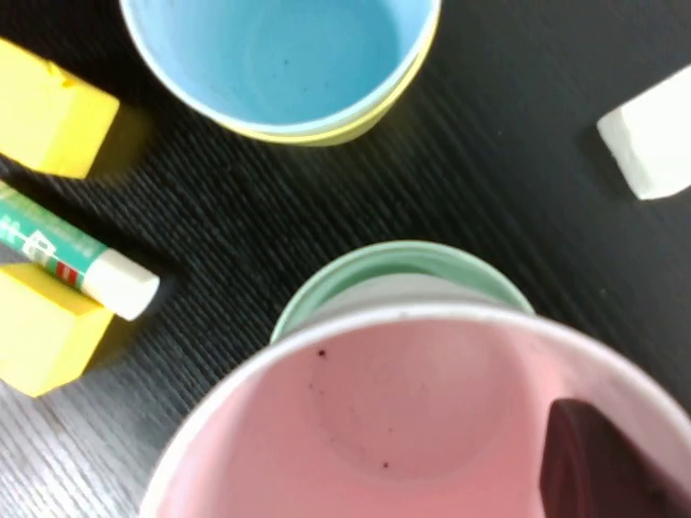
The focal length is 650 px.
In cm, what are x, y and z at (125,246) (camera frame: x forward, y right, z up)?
(26.3, -8.5, 0.8)

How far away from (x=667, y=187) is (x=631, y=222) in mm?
18

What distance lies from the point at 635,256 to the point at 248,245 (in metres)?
0.148

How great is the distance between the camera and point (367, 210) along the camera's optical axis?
0.254m

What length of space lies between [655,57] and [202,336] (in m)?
0.201

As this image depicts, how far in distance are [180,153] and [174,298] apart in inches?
2.28

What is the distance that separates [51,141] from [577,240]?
0.634 feet

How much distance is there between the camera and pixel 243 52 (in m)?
0.242

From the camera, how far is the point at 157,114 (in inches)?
10.14

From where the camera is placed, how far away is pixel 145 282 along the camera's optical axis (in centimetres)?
25.2

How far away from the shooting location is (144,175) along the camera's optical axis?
0.260 m

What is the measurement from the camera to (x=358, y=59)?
0.243 m

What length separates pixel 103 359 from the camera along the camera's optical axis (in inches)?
10.46

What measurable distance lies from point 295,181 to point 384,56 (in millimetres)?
58

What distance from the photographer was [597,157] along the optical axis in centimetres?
24.5

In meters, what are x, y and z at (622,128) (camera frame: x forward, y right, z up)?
(0.241, 0.104, 0.050)

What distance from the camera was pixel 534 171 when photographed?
0.812ft

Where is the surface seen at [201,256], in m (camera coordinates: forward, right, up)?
(0.261, -0.054, 0.004)
